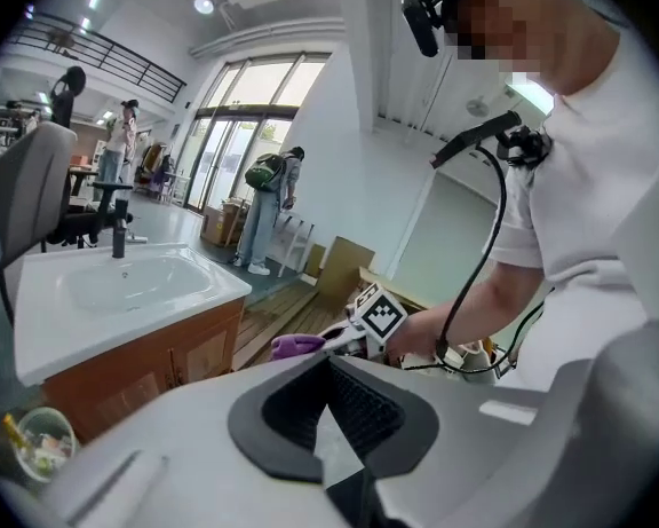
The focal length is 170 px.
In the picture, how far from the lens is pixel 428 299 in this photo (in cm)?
262.6

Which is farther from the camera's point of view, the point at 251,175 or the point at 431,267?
the point at 431,267

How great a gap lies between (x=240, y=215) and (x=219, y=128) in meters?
3.272

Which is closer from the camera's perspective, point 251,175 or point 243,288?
point 243,288

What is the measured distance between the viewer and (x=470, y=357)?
2021 mm

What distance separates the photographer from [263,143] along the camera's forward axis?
3198 millimetres

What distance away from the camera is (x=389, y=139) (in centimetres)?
238.9

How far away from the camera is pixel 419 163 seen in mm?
2359

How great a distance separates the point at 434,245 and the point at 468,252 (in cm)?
64.1

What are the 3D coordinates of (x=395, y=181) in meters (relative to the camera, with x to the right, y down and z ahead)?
(1.025, -1.292, 2.474)

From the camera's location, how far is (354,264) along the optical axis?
2.714 metres

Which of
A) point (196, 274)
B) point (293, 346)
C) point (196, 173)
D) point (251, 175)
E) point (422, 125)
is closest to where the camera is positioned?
point (293, 346)

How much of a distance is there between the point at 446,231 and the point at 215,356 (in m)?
3.144

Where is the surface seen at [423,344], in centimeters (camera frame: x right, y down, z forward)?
(17.0, 14.3, 27.0)

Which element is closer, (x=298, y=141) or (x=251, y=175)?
(x=251, y=175)

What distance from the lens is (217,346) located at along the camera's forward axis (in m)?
0.528

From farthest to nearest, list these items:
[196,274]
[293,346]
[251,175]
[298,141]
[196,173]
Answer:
[196,173]
[298,141]
[251,175]
[196,274]
[293,346]

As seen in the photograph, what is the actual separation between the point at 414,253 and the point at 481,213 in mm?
1396

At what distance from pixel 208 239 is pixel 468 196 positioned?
13.857ft

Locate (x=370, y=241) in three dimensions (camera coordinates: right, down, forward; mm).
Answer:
(635, -361, 2651)

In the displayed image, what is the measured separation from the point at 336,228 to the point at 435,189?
173.2 cm

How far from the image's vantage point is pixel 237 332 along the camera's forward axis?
620 mm

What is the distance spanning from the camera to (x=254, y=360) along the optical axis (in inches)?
40.54
